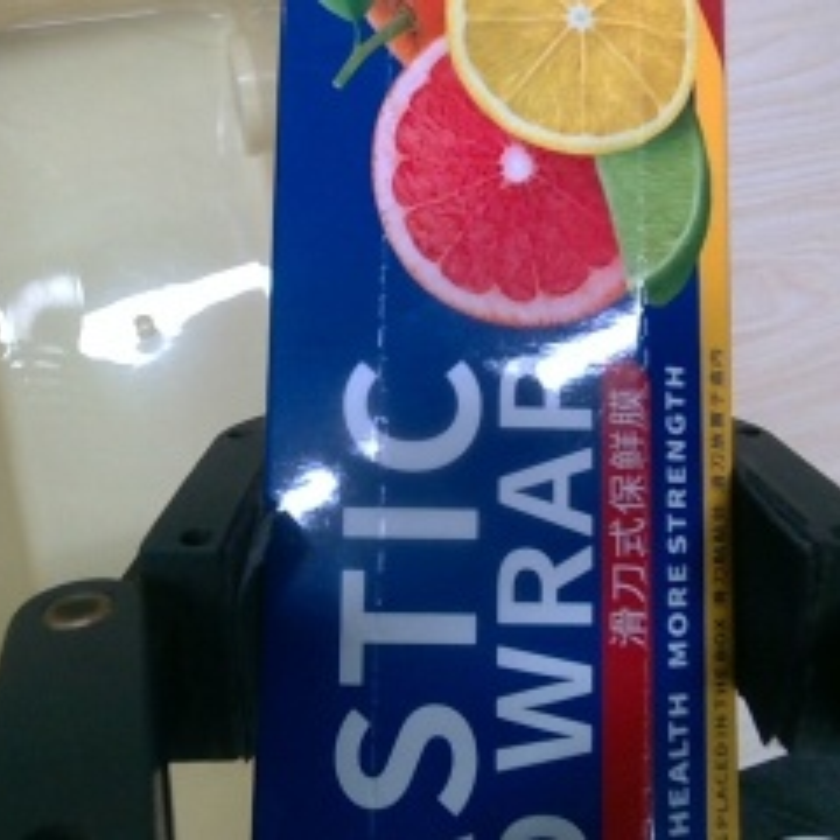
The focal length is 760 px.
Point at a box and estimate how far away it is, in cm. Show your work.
Position in the image: (498, 687)
Opposite edges: (271, 419), (729, 419)
Size in pixels = 729 - 271 = 458 px
Actual size ≈ 5.1 cm
Distance from the camera = focal length * actual size / size in pixels = 760 * 5.1 / 458 = 8.5 cm
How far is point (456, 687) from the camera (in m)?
0.080
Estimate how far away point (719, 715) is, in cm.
8.2
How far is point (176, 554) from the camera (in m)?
0.070
